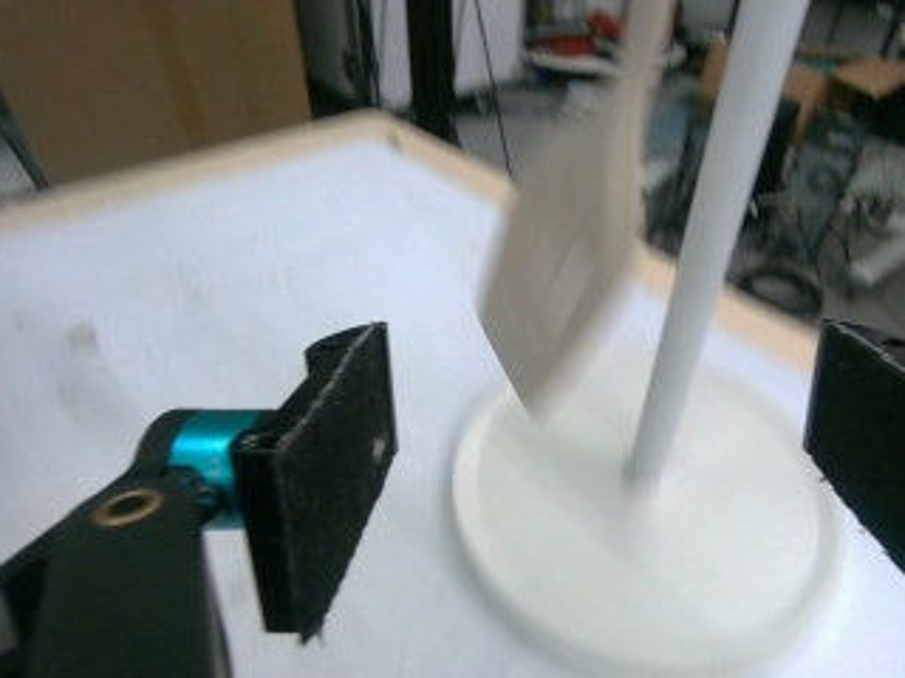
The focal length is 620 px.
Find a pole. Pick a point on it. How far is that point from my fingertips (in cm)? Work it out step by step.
Where the fingertips would meet: at (585, 385), depth ≈ 11.2 cm
Pole: at (708, 238), depth ≈ 22.8 cm
Forward = object depth - fingertip depth = 22.8 - 11.2 = 11.6 cm
Right of the fingertips ≈ 5.5 cm
Down from the fingertips ≈ -4.6 cm
Straight-line distance = √(forward² + right² + down²) = √(11.6² + 5.5² + (-4.6)²) = 13.6 cm
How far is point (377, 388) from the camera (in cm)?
9.6
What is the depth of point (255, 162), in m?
0.645
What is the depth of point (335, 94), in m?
2.208
